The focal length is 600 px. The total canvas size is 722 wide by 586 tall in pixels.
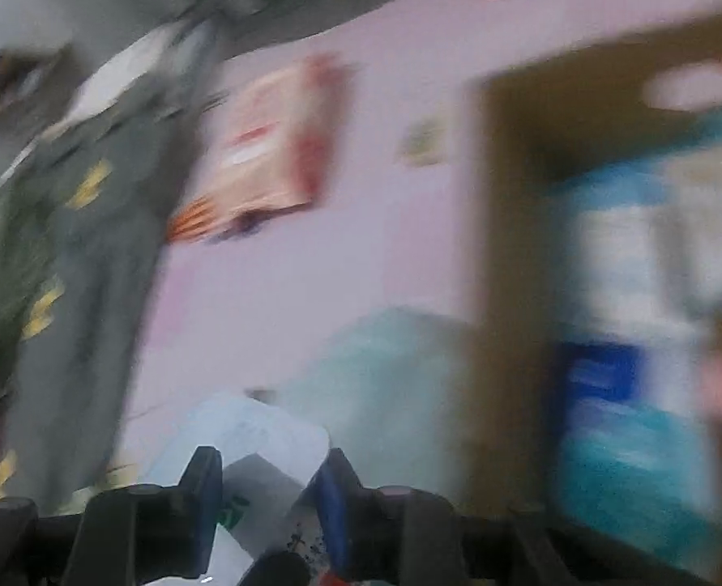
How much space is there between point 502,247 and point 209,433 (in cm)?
21.0

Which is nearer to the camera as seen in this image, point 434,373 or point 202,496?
point 202,496

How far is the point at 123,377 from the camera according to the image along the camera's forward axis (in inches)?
22.88

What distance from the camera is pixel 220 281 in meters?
0.571

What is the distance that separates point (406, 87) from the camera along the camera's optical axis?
1.813 feet

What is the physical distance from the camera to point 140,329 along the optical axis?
0.611 meters

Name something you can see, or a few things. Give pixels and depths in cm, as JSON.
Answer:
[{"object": "lid", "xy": [254, 428], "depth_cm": 13.4}, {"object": "grey quilt", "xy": [100, 234], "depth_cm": 64.1}]

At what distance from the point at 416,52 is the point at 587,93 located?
290 millimetres

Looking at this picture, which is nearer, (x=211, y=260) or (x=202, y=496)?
(x=202, y=496)

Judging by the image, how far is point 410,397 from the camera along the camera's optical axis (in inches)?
11.54

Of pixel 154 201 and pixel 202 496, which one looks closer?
pixel 202 496

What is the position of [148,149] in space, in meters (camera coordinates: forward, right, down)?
(0.667, -0.246, -0.173)

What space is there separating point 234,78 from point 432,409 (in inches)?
23.58

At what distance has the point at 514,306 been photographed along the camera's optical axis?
0.304 m

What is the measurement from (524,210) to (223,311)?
1.010 feet

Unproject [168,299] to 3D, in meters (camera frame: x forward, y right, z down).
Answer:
(0.611, -0.202, 0.005)

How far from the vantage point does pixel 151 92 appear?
72.1cm

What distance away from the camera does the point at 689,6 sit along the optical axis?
1.361ft
